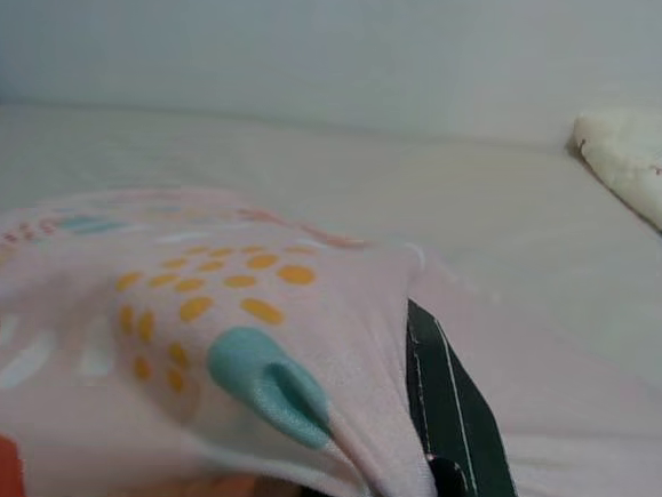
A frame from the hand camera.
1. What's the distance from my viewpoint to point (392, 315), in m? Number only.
0.081
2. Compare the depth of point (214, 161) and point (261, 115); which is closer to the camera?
point (214, 161)
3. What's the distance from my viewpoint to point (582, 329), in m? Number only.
0.519
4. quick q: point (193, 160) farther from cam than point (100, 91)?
Nope.
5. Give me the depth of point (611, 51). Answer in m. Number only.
0.915
